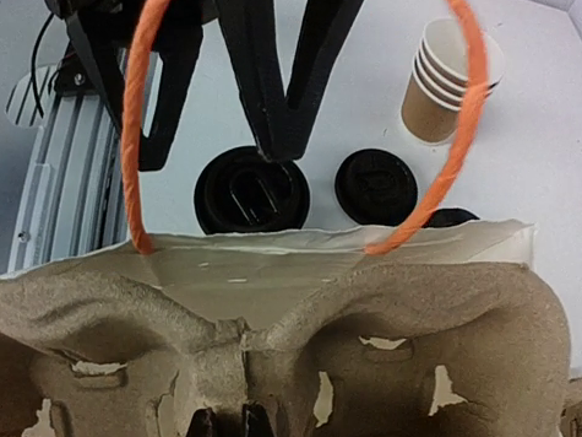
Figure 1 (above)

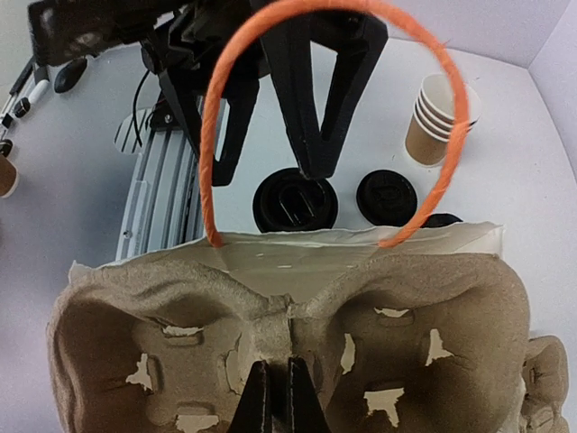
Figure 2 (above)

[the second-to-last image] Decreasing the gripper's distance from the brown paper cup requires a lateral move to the right.
